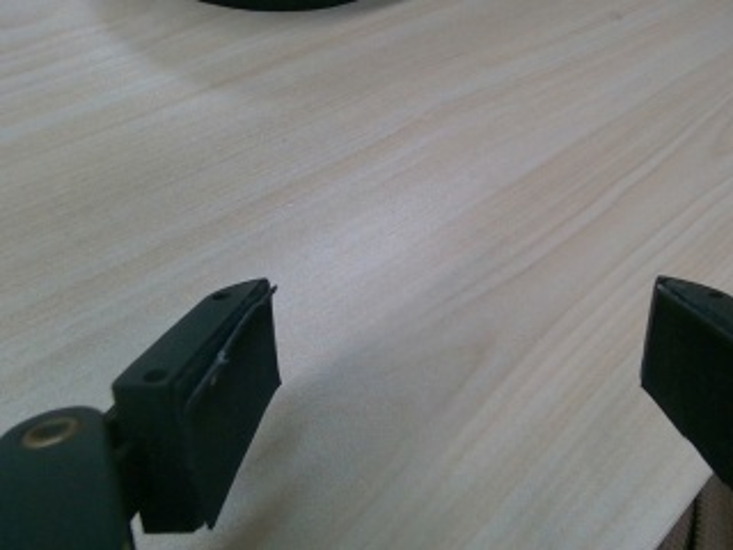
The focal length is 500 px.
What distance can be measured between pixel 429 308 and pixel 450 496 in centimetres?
5.1

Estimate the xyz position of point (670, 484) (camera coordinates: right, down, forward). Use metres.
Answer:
(0.086, 0.059, 0.132)

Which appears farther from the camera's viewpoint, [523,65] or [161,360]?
[523,65]

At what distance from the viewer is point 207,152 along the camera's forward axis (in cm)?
15.8

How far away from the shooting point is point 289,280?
144 millimetres

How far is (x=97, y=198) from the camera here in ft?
0.480

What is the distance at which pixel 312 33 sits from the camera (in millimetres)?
187

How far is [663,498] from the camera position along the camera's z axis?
0.130m

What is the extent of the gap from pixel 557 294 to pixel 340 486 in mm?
87

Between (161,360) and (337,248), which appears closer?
(161,360)

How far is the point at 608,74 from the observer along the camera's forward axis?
0.667 feet

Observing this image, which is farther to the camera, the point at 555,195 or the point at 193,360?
the point at 555,195

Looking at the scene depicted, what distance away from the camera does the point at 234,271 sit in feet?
0.468

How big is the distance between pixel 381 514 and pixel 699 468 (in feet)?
0.309

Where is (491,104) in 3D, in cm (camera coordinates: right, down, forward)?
(4.8, -6.5, 18.5)

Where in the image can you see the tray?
(273, 3)

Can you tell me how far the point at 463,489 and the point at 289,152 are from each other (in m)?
0.113

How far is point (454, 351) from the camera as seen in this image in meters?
0.141
